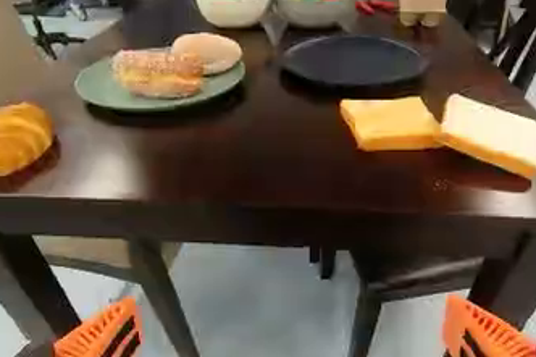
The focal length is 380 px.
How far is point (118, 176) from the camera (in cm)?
41.0
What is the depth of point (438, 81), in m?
0.617
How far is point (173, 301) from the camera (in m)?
0.807
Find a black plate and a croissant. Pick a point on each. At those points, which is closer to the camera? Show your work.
Black plate: at (354, 62), depth ≈ 66.8 cm
Croissant: at (13, 139), depth ≈ 39.6 cm
Compare the depths: 39.6 < 66.8
Closer: croissant
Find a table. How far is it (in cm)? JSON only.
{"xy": [231, 170], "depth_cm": 42.4}
